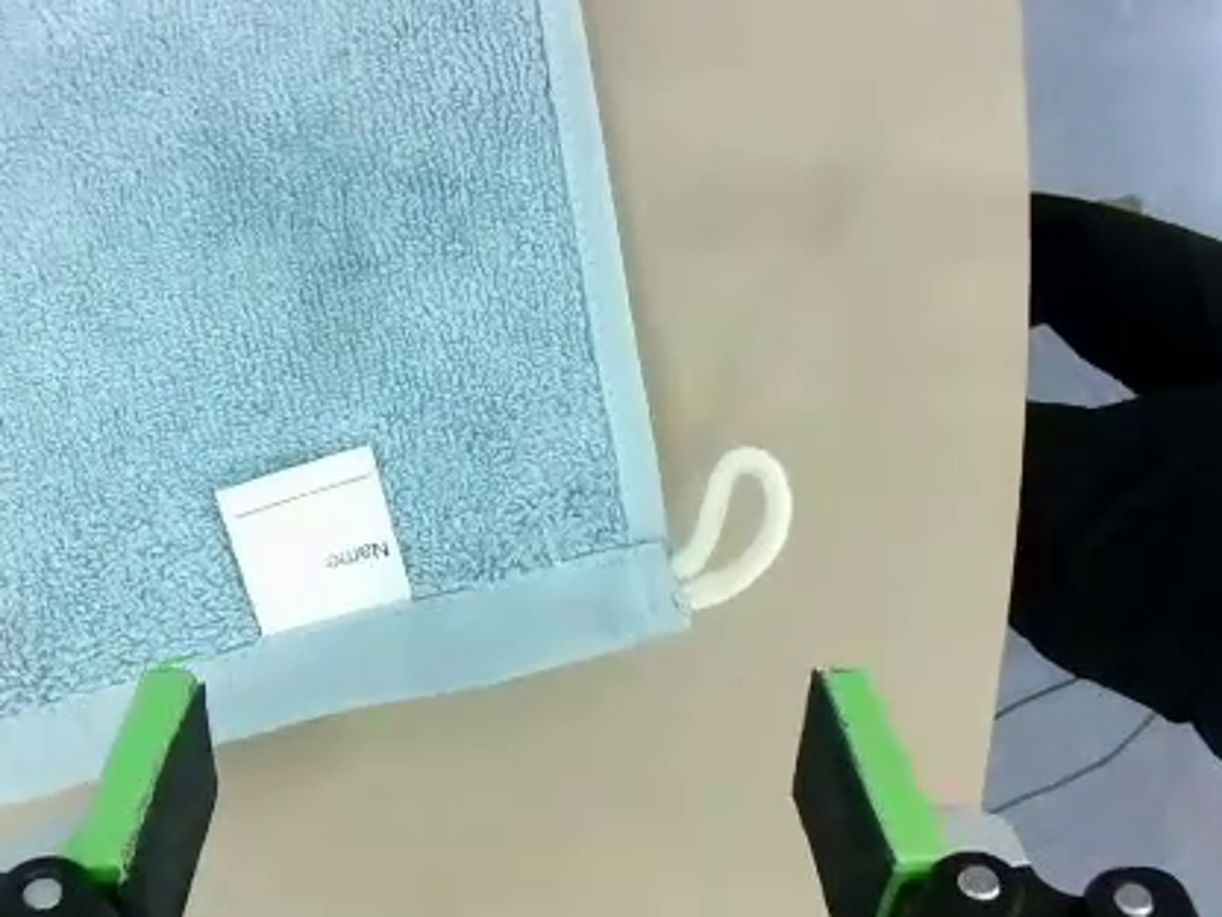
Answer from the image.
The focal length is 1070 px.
Q: What's the actual width across the white tag? Roughly is fine. Reply in plain English.
A: Roughly 31 mm.
Q: Quick check: how far is the towel at x=133, y=57 from the white tag at x=309, y=527? Roughly is fine. Reply in plain English.
A: 96 mm or so.
